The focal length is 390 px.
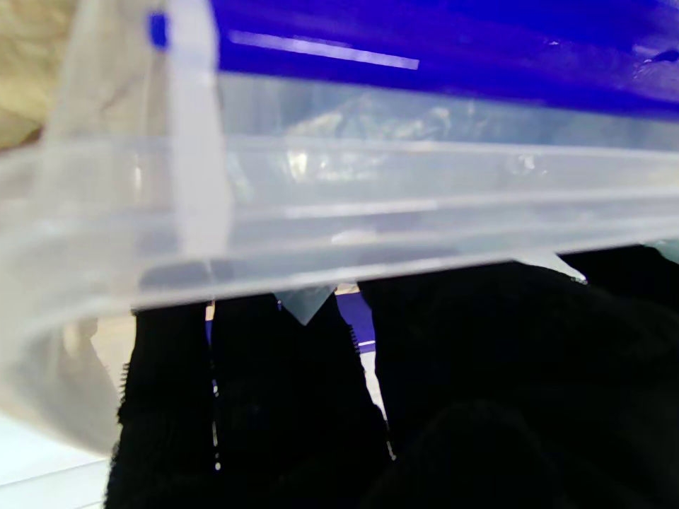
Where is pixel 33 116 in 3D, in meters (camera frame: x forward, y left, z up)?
(0.087, 0.070, 0.032)

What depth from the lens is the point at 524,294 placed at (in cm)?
6.9

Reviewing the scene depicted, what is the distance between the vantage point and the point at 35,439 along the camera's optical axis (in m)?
0.266

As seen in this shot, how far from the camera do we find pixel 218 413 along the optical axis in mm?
83

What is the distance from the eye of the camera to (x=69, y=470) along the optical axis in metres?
0.268

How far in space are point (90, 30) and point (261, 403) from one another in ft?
0.273

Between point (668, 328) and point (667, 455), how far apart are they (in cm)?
1.7

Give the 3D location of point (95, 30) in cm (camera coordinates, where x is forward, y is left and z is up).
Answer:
(7.5, 4.8, 4.5)

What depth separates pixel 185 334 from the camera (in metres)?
0.096

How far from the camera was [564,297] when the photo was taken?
6.4cm

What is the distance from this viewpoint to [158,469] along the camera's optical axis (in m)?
0.076

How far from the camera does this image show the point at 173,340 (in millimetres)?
96

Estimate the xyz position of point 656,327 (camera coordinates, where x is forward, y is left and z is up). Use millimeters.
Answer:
(56, -46, -11)

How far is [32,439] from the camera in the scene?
0.871 feet
